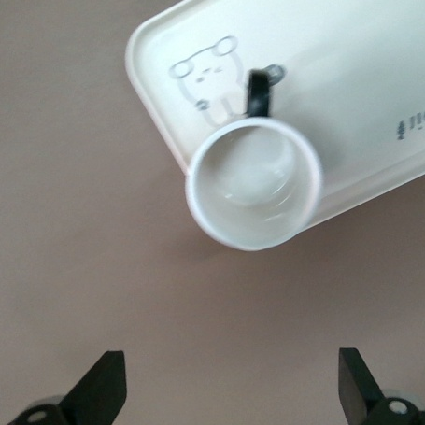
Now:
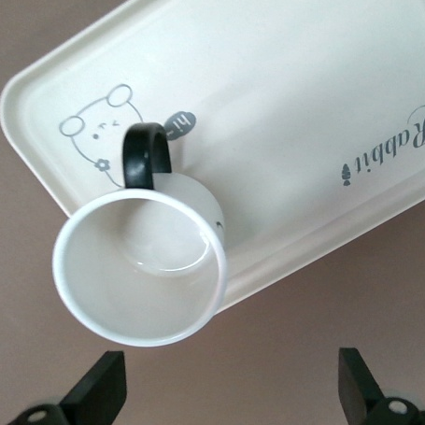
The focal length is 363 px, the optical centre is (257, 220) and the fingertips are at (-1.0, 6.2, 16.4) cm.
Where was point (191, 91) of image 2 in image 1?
[285, 46]
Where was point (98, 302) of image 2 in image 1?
[216, 214]
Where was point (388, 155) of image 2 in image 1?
out of view
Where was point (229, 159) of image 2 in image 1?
[308, 108]
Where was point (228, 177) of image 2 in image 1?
[306, 123]
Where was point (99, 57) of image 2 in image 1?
[213, 11]
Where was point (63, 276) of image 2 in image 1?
[195, 190]
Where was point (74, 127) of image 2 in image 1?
[183, 70]
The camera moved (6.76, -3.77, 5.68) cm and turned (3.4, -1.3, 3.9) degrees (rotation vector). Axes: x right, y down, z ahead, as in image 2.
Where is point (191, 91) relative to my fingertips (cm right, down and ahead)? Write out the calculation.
Match in image 1: (285, 46)
Lens distortion: small
Corrected for the turn = (285, 46) rotated by (-3.4, 1.3, -3.9) degrees = (282, 70)
Parallax in x = 282 − 191 = 91 px
Pixels from centre = 282 − 257 = 25 px
Depth = (focal length × move right − pixels from centre × move ahead) / parallax = (363 × 6.76 − 25 × 5.68) / 91 = (2453.88 − 142) / 91 = 2311.88 / 91 = 25.4 cm
Right of the camera = (x − centre x) × depth / focal length = (191 − 257) × 25.4 / 363 = -4.6 cm
Down from the camera = (y − centre y) × depth / focal length = (91 − 220) × 25.4 / 363 = -9.0 cm
Offset = (right, down, depth) − fingertips = (-4.6, -9.0, 25.4) − (-1.0, 6.2, 16.4) = (-3.6, -15.2, 9.0) cm
Is that point where the fingertips would close? no
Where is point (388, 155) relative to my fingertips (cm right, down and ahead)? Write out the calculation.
Match in image 1: out of view, so can't triangulate
Depth by eye ≈ 27.8 cm
Right of the camera = (x − centre x) × depth / focal length = (388 − 257) × 27.8 / 363 = 10.0 cm
Down from the camera = (y − centre y) × depth / focal length = (155 − 220) × 27.8 / 363 = -5.0 cm
Offset = (right, down, depth) − fingertips = (10.0, -5.0, 27.8) − (-1.0, 6.2, 16.4) = (11.0, -11.2, 11.4) cm
Is that point where the fingertips would close? no
